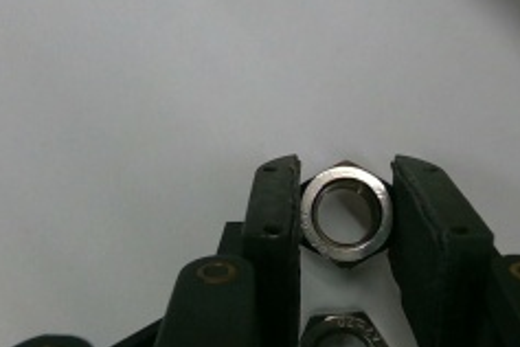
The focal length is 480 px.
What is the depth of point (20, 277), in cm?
13.3
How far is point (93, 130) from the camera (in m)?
0.14
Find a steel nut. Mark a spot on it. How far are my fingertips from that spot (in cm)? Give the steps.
Where the fingertips would meet: pixel (344, 194), depth: about 11.2 cm
Steel nut: pixel (343, 176), depth: about 9.8 cm
Ahead = object depth - fingertip depth = 9.8 - 11.2 = -1.4 cm
Right of the fingertips: about -0.1 cm
Down from the fingertips: about -0.4 cm
Total distance = sqrt(ahead^2 + right^2 + down^2) = sqrt((-1.4)^2 + (-0.1)^2 + (-0.4)^2) = 1.5 cm
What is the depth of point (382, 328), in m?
0.11
